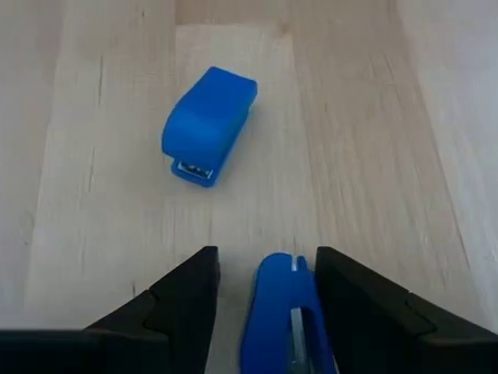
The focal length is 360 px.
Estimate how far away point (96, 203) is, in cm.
11.9
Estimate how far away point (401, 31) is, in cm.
14.3
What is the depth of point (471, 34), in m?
0.142
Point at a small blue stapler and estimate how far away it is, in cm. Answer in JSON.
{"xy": [209, 115], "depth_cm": 10.3}
